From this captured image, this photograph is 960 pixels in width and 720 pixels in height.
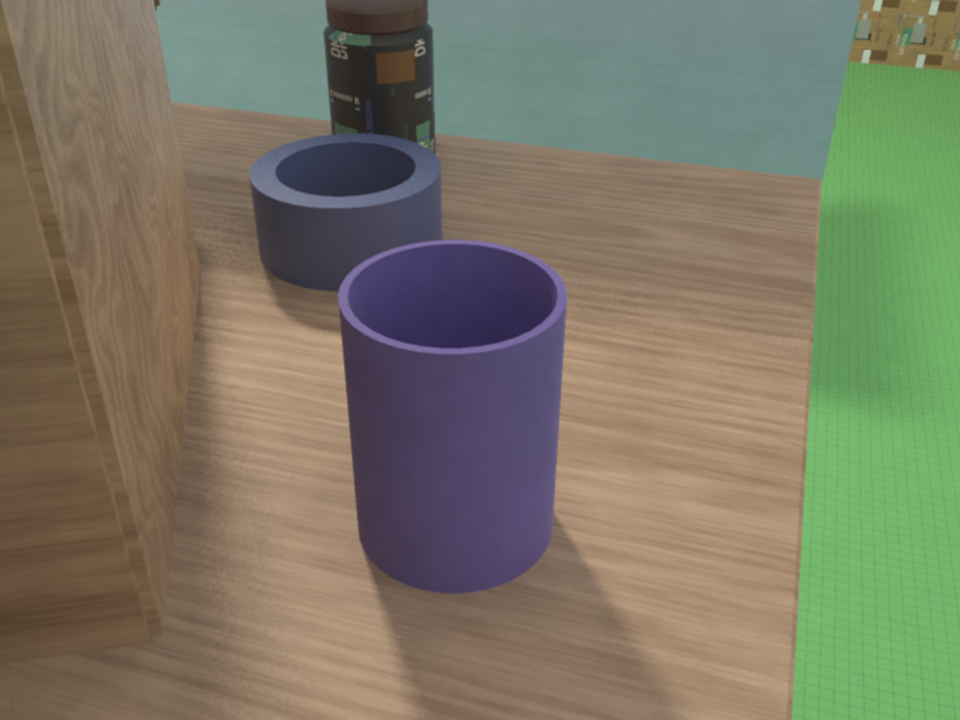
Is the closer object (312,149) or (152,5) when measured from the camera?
(152,5)

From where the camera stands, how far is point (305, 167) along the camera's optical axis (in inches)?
22.17

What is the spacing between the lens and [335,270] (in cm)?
51.2

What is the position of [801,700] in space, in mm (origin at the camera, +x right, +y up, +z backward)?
(396, -419, -1210)

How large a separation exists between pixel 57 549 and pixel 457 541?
0.407 feet

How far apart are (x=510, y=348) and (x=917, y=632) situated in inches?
47.81

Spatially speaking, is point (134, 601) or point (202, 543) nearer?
point (134, 601)

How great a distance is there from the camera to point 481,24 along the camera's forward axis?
83.1 cm

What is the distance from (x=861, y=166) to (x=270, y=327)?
8.080 feet

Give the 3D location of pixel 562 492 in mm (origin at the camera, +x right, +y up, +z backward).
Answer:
(32, -52, -387)

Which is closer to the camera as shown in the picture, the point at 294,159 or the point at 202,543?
the point at 202,543

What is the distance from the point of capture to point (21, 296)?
0.249m

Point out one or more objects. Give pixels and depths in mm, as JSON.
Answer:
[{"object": "mug", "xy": [453, 410], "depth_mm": 299}]

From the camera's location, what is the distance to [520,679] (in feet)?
1.026

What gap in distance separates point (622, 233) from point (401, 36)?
0.179m

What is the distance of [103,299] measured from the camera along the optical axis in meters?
0.287

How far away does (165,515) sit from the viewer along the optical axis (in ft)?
1.162

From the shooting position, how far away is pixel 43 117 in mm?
240
